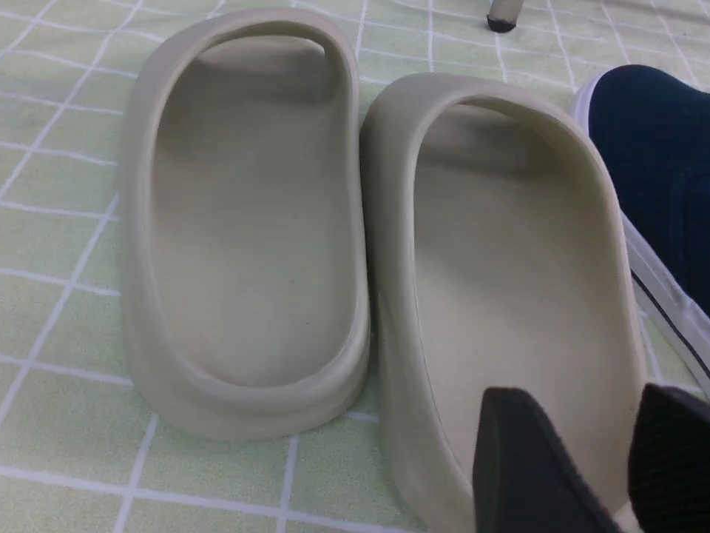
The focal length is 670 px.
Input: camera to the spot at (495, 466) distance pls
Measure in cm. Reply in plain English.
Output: I'd say 10.3 centimetres.
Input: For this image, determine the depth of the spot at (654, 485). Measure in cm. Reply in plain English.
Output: 11.0 centimetres.
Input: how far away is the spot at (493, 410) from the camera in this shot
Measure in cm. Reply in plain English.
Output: 11.0 centimetres from the camera.
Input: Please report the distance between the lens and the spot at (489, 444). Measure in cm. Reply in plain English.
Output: I'd estimate 11.0 centimetres.
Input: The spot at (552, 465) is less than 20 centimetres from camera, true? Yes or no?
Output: yes
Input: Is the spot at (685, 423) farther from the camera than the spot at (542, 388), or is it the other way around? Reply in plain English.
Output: The spot at (542, 388), I'd say.
